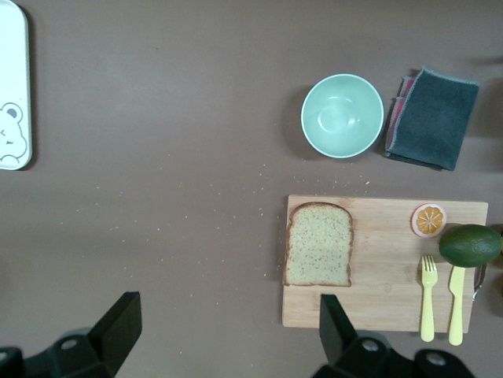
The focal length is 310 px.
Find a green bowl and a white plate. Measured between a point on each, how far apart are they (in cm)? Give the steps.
Green bowl: at (343, 109), depth: about 47.4 cm
White plate: at (14, 62), depth: about 48.9 cm
Offset in the image plane: about 53.3 cm
Depth offset = 48.9 - 47.4 = 1.5 cm
Straight-line distance = sqrt(offset in the image plane^2 + depth offset^2) = sqrt(53.3^2 + 1.5^2) = 53.3 cm
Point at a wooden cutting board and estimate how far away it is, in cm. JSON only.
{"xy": [381, 301], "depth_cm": 52.7}
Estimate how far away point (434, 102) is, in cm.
46.9
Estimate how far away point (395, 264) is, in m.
0.515
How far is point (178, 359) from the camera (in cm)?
57.4
